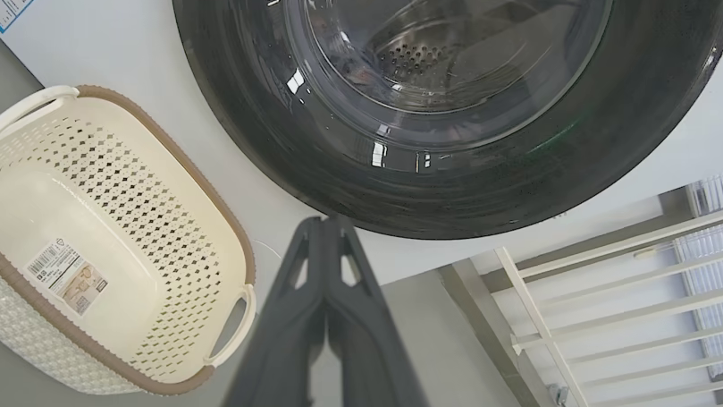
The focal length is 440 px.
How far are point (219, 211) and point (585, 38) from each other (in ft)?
1.355

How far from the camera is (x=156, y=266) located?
53.2 cm

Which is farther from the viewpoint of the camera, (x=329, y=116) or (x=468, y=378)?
(x=468, y=378)

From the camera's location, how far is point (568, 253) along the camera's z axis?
59.19 inches

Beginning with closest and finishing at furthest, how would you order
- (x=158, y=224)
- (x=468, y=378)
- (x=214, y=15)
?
(x=214, y=15)
(x=158, y=224)
(x=468, y=378)

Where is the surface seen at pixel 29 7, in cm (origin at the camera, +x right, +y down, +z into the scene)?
(-34.4, -20.0, 40.0)

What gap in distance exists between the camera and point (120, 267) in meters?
0.499

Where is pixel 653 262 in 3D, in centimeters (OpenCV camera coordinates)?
(91.7, 18.4, 142.6)

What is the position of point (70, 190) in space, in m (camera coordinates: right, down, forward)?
(-0.331, -0.013, 0.471)

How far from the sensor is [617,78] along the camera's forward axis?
0.366m

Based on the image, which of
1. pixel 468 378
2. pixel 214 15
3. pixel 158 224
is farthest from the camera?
pixel 468 378

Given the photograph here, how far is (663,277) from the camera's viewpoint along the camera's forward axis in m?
1.450

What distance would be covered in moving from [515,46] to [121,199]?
1.503 feet

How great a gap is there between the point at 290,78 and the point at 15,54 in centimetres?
31.9

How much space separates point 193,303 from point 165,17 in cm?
31.5

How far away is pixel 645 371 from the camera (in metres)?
1.659

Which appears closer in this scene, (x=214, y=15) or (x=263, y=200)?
(x=214, y=15)

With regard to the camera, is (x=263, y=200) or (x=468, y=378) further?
(x=468, y=378)

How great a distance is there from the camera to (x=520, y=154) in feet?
1.370

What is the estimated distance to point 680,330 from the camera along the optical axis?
5.021 feet

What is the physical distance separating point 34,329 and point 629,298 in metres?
1.671

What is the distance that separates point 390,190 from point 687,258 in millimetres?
1354

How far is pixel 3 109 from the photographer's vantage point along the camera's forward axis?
0.429 m
